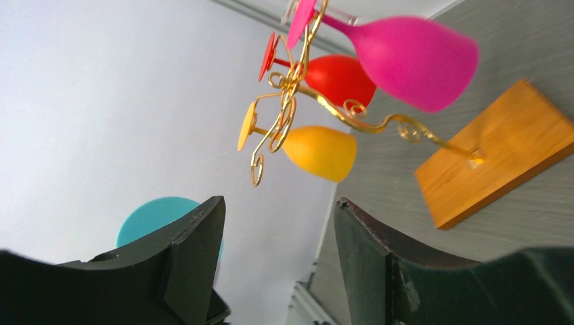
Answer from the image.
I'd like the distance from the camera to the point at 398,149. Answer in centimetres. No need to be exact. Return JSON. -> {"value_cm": 63}
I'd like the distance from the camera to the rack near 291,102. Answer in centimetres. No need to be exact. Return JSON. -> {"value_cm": 33}
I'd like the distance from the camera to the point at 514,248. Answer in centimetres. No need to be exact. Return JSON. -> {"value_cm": 36}
